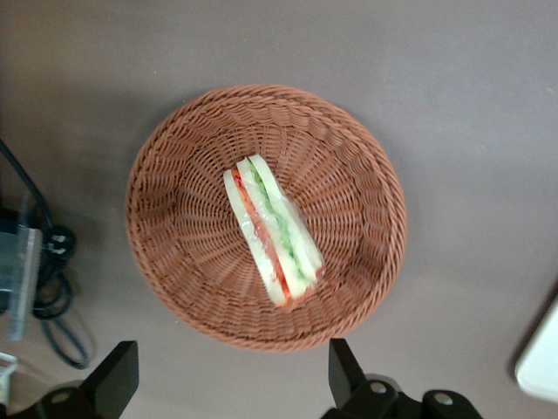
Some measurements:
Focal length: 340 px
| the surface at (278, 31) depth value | 13.3 in |
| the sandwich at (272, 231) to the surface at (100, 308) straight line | 12.5 in |
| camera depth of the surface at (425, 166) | 14.3 in |
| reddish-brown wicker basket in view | Y |
